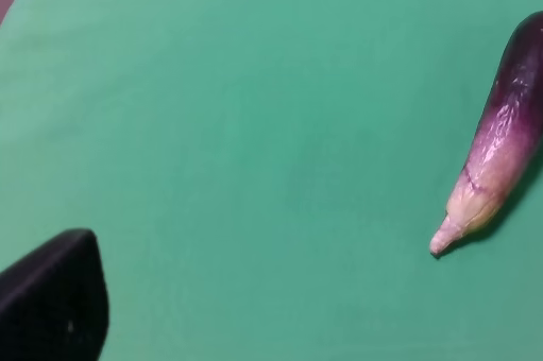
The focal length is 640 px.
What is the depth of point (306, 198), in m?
0.363
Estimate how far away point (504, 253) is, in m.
0.354
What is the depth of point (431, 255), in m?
0.351
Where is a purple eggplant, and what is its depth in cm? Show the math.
Location: (511, 125)
Edge pixels: (478, 126), (536, 150)
Apparent span = sqrt((536 - 478)^2 + (150 - 126)^2) = 63 px
Physical span: about 3.4 cm
Distance = focal length * physical span / apparent span = 640 * 3.4 / 63 = 34.5 cm
